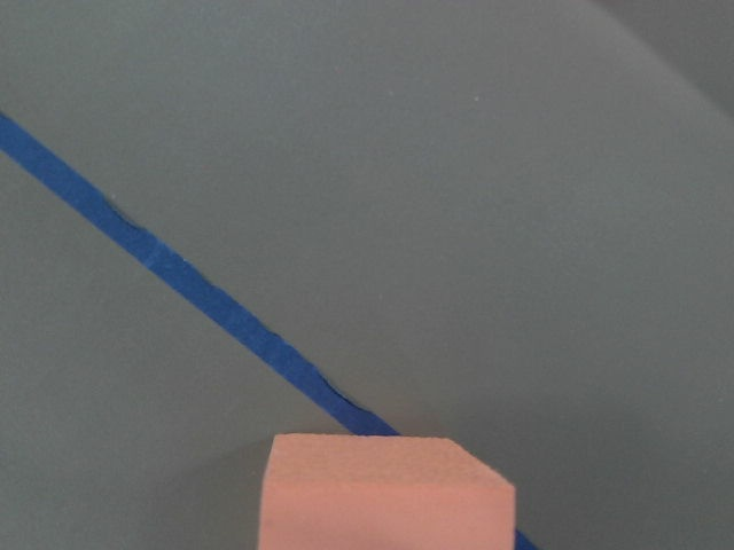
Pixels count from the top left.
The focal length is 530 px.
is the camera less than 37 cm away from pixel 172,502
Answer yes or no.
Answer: Yes.
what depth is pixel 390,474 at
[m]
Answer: That's 0.135 m.
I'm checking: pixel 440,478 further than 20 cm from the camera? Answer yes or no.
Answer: No.
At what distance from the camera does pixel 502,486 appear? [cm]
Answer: About 13.1 cm from the camera.
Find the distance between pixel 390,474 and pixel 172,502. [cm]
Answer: It comes to 8.4 cm.
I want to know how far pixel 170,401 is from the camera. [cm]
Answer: It's 17.8 cm away.
